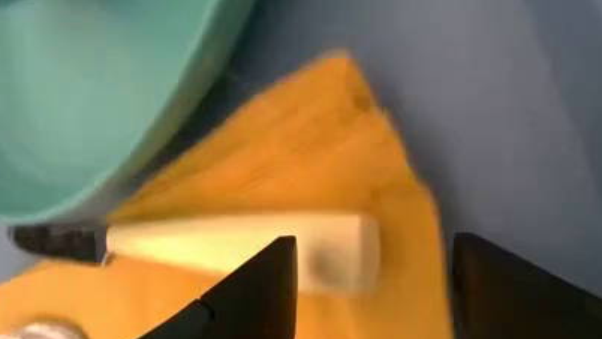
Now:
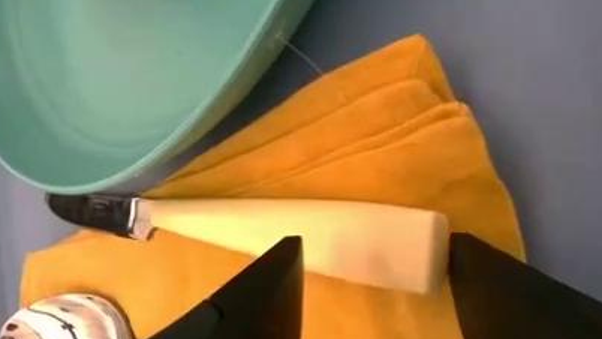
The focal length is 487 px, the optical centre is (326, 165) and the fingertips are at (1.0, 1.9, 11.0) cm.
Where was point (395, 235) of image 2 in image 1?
[332, 242]
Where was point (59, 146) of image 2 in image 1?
[15, 176]
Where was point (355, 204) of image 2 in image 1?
[297, 215]
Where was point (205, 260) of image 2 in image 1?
[164, 280]
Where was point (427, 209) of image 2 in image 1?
[359, 215]
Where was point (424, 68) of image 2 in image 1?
[348, 80]
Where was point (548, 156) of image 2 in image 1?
[465, 159]
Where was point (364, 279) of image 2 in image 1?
[309, 287]
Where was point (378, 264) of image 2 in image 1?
[319, 272]
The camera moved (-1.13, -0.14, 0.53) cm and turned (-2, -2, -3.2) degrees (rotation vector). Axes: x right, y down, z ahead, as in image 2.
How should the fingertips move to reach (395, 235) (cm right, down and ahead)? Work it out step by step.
In image 1: (332, 242)
Lens distortion: small
Corrected for the turn = (332, 242) rotated by (2, 2, 3.2) degrees = (345, 225)
Shift in x = 345 - 395 = -50 px
Pixels from centre = 345 - 326 = 19 px
Depth = (focal length * move right - pixels from centre * move ahead) / shift = (487 * (-1.13) - 19 * 0.53) / (-50) = (-550.31 - 10.07) / (-50) = -560.38 / (-50) = 11.2 cm
Right of the camera = (x - centre x) * depth / focal length = (395 - 326) * 11.2 / 487 = 1.6 cm
Down from the camera = (y - centre y) * depth / focal length = (235 - 165) * 11.2 / 487 = 1.6 cm
Offset = (right, down, depth) - fingertips = (1.6, 1.6, 11.2) - (1.0, 1.9, 11.0) = (0.6, -0.3, 0.2) cm
If I closed now, would that point be between the fingertips? yes
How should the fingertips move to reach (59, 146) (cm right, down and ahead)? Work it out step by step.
In image 1: (15, 176)
Lens distortion: small
Corrected for the turn = (15, 176) rotated by (2, 2, 3.2) degrees = (39, 142)
Shift in x = 39 - 59 = -20 px
Pixels from centre = 39 - 326 = -287 px
Depth = (focal length * move right - pixels from centre * move ahead) / shift = (487 * (-1.13) - (-287) * 0.53) / (-20) = (-550.31 - (-152.11)) / (-20) = -398.2 / (-20) = 19.9 cm
Right of the camera = (x - centre x) * depth / focal length = (59 - 326) * 19.9 / 487 = -10.9 cm
Down from the camera = (y - centre y) * depth / focal length = (146 - 165) * 19.9 / 487 = -0.8 cm
Offset = (right, down, depth) - fingertips = (-10.9, -0.8, 19.9) - (1.0, 1.9, 11.0) = (-11.9, -2.7, 8.9) cm
If I closed now, would that point be between the fingertips? no
